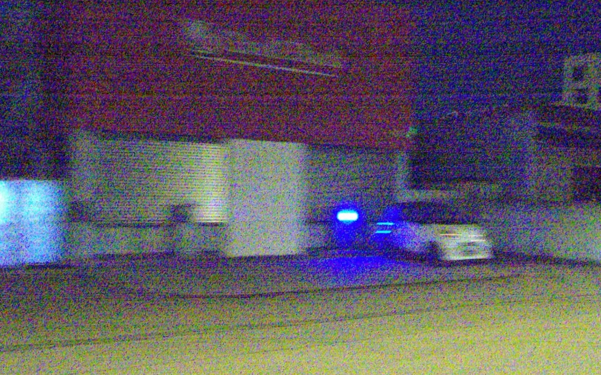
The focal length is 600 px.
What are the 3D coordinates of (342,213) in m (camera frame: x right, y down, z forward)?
(1.17, 0.72, 16.89)

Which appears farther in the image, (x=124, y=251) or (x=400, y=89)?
(x=400, y=89)

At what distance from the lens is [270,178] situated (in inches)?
640

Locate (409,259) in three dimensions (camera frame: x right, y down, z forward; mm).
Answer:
(2748, 1746, 15117)

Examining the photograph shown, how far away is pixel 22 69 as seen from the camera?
869 inches

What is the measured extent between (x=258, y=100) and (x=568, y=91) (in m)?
72.4

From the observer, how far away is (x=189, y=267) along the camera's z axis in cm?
1276

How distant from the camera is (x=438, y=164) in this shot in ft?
82.7

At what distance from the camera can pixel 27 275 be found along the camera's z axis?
11.3m

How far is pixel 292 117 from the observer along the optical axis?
1647cm

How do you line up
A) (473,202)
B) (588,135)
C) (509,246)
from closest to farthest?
(509,246)
(473,202)
(588,135)

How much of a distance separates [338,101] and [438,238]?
16.4 feet

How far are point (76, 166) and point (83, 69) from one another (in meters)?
2.14

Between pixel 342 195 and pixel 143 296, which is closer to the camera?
pixel 143 296

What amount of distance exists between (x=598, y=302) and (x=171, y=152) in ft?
32.4

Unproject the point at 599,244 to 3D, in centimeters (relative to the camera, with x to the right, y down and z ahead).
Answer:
(822, 151, 1660)

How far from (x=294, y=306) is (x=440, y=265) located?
20.7 ft

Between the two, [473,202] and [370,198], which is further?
[473,202]

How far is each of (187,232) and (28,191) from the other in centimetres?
377

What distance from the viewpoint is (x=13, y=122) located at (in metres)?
23.8

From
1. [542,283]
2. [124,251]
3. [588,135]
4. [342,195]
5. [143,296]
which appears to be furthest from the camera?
[588,135]

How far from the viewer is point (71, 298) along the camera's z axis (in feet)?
29.0

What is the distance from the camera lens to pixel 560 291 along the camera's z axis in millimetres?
10686
